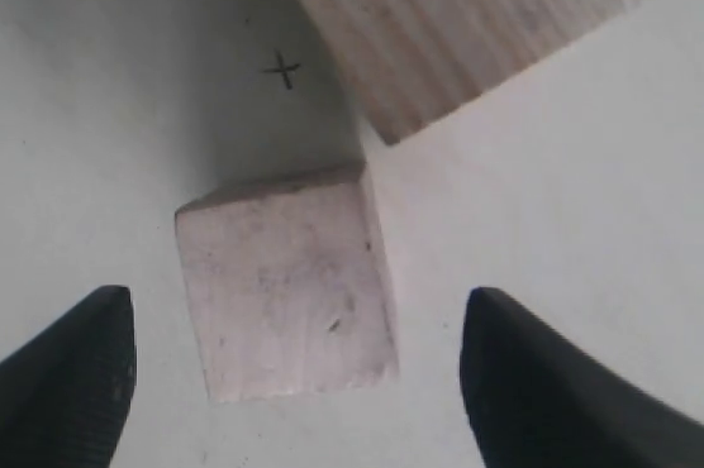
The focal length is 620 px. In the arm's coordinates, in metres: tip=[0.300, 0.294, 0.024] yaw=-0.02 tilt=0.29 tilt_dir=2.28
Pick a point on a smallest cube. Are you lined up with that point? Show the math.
Smallest cube: pixel (286, 286)
Where the gripper would land: (295, 321)
Offset right in the image ≈ -0.002 m
Offset up in the image ≈ 0.007 m
Image right, in the arm's axes = (cos(yaw), sin(yaw)) = (cos(-0.02), sin(-0.02)) = (1.000, -0.020)
Image up, in the arm's axes = (-sin(yaw), cos(yaw)) = (0.020, 1.000)
Move = offset right · image right + offset up · image up = -0.002 · (1.000, -0.020) + 0.007 · (0.020, 1.000) = (-0.002, 0.007) m
New position = tip + move = (0.300, 0.294) + (-0.002, 0.007) = (0.298, 0.301) m
Length of the move = √((-0.002)² + 0.007²) = 0.007 m
Lined up (within 0.02 m)? 0.007 < 0.02, so yes
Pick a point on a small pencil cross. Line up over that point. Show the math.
Small pencil cross: pixel (284, 70)
Where the gripper would land: (295, 321)
Offset right in the image ≈ -0.012 m
Offset up in the image ≈ 0.049 m
Image right, in the arm's axes = (cos(yaw), sin(yaw)) = (cos(-0.02), sin(-0.02)) = (1.000, -0.020)
Image up, in the arm's axes = (-sin(yaw), cos(yaw)) = (0.020, 1.000)
Move = offset right · image right + offset up · image up = -0.012 · (1.000, -0.020) + 0.049 · (0.020, 1.000) = (-0.011, 0.049) m
New position = tip + move = (0.300, 0.294) + (-0.011, 0.049) = (0.289, 0.343) m
Length of the move = √((-0.011)² + 0.049²) = 0.050 m
Lined up before moving (within 0.02 m)? 0.050 ≥ 0.02, so no
